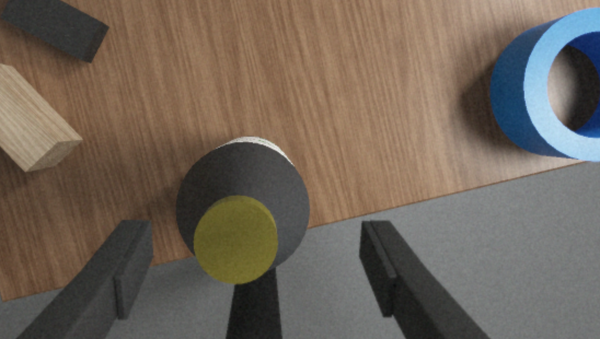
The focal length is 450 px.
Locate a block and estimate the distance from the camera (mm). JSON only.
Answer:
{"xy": [13, 114], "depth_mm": 301}

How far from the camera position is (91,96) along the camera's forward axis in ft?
1.140

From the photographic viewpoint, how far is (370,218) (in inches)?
52.65

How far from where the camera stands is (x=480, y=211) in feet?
4.471

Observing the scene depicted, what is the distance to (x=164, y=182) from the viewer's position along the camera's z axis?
14.13 inches

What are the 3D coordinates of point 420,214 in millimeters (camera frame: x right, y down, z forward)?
(350, 131, 1349)

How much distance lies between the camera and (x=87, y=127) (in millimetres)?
350

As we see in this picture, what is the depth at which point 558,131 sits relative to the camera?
0.332m

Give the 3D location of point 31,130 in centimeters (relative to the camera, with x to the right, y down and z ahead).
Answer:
(-18.6, -2.7, 30.3)

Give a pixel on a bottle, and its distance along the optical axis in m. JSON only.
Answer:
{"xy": [242, 221], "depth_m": 0.161}

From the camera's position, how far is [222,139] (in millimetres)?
360

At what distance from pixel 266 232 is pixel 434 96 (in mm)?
254

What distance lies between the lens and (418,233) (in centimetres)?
135.4
